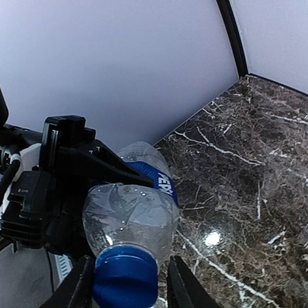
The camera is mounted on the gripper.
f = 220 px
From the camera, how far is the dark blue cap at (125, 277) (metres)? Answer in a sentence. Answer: The z-distance from the camera to the dark blue cap at (125, 277) is 0.078 m.
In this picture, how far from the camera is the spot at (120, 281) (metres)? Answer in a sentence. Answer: In camera coordinates, the spot at (120, 281) has a depth of 0.078 m.
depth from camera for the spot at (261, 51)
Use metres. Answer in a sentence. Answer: From where the picture was taken, the spot at (261, 51) is about 0.609 m away.
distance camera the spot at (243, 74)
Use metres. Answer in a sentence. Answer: The spot at (243, 74) lies at roughly 0.740 m from the camera.
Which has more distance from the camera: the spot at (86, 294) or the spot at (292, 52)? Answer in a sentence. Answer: Comparing the spot at (292, 52) with the spot at (86, 294), the object at greater depth is the spot at (292, 52).
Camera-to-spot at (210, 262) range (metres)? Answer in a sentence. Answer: The camera is separated from the spot at (210, 262) by 0.368 m.
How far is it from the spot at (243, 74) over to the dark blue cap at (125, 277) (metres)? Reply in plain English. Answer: Straight-line distance, the spot at (243, 74) to the dark blue cap at (125, 277): 0.821 m.
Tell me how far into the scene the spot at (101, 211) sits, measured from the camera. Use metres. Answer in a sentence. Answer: The camera is separated from the spot at (101, 211) by 0.130 m.
